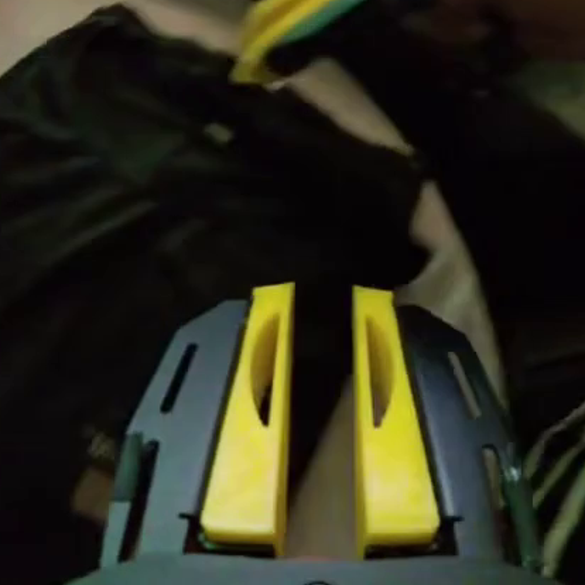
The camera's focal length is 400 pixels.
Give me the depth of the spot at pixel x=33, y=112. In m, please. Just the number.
0.236
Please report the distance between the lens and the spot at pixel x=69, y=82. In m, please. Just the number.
0.253
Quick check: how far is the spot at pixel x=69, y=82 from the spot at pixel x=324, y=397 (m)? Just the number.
0.300
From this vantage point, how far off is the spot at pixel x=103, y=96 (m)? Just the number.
0.264
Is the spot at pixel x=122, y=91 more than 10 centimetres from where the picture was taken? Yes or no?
Yes.
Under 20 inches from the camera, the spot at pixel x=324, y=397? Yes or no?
Yes.
